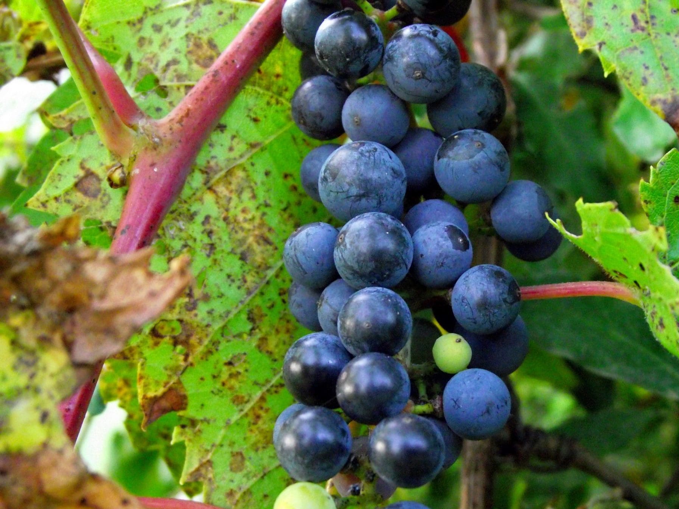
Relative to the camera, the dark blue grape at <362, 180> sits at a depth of 171 millimeters.
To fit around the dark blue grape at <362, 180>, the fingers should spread 14 millimeters.
